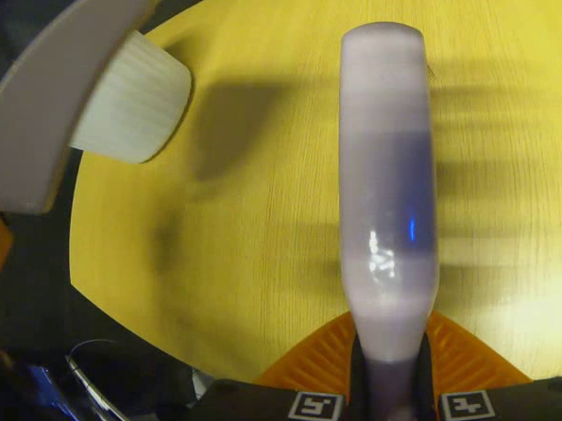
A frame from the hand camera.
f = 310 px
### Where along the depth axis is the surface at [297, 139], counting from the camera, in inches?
12.5

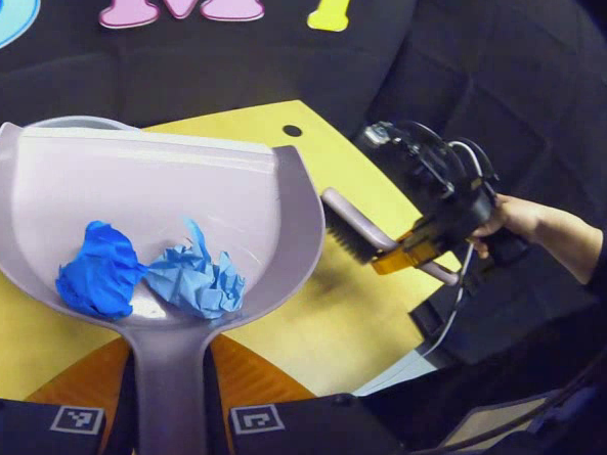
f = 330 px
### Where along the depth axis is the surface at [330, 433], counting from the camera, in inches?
2.8

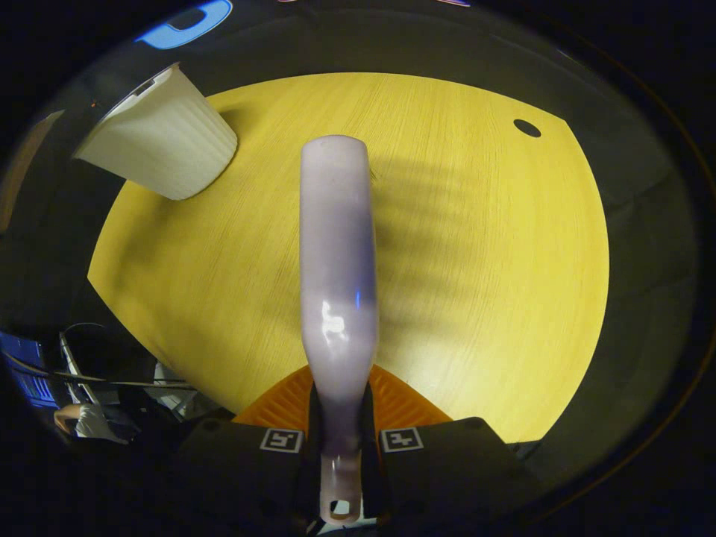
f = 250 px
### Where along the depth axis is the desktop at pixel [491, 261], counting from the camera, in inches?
9.2

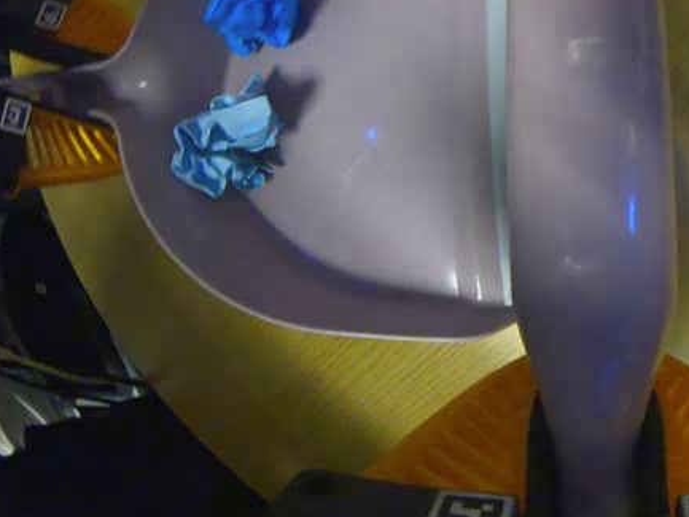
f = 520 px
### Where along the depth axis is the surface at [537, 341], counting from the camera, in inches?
3.9

